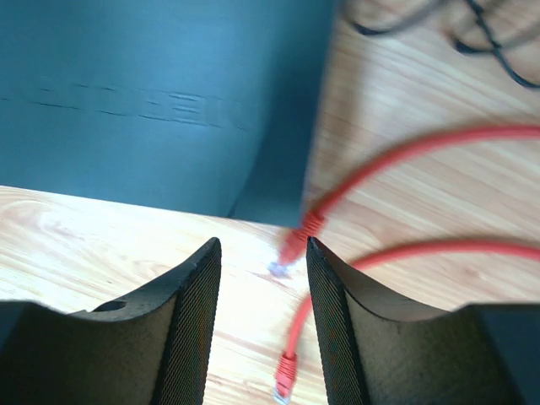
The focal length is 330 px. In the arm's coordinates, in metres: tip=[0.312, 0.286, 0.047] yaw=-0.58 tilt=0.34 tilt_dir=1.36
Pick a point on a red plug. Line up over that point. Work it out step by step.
Red plug: pixel (291, 248)
Spot straight below the gripper: (271, 209)
Offset right in the picture ≈ 0.012 m
Offset up in the picture ≈ -0.017 m
Picture right, in the arm's axes = (cos(yaw), sin(yaw)) = (cos(-0.58), sin(-0.58)) = (0.836, -0.548)
Picture up, in the arm's axes = (-sin(yaw), cos(yaw)) = (0.548, 0.836)
Move = offset right · picture right + offset up · picture up = 0.012 · (0.836, -0.548) + (-0.017) · (0.548, 0.836) = (0.001, -0.021) m
Target = tip + move = (0.312, 0.286) + (0.001, -0.021) = (0.313, 0.265) m
Distance to move = √(0.001² + (-0.021)²) = 0.021 m
Lined up to begin with (within 0.02 m)? 0.021 ≥ 0.02, so no
